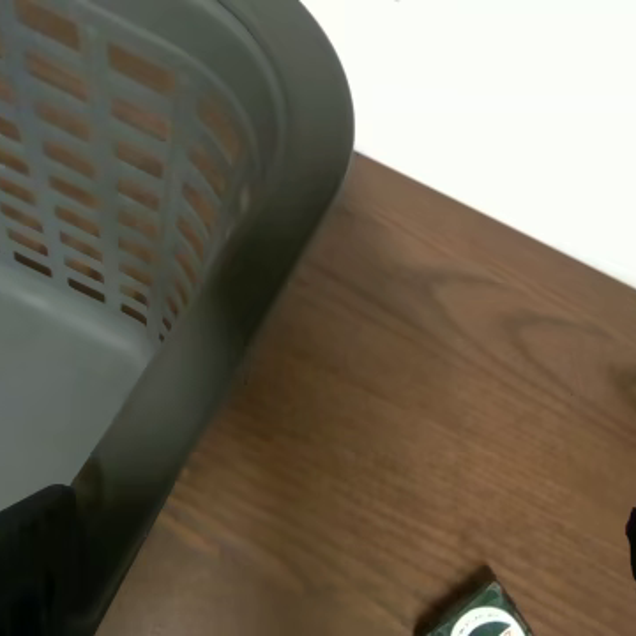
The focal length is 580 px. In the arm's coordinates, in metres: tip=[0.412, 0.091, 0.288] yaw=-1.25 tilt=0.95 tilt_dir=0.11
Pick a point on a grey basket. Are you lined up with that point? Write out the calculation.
Grey basket: pixel (64, 159)
Spot straight below the gripper: (206, 580)
Error right in the image ≈ -0.093 m
Error up in the image ≈ 0.163 m
Image right, in the arm's axes = (cos(yaw), sin(yaw)) = (cos(-1.25), sin(-1.25)) = (0.315, -0.949)
Image up, in the arm's axes = (-sin(yaw), cos(yaw)) = (0.949, 0.315)
Move = error right × image right + error up × image up = -0.093 × (0.315, -0.949) + 0.163 × (0.949, 0.315) = (0.125, 0.140) m
Target = tip + move = (0.412, 0.091) + (0.125, 0.140) = (0.537, 0.231) m
Distance to move = √(0.125² + 0.140²) = 0.188 m
Lined up (within 0.02 m)? 0.188 ≥ 0.02, so no
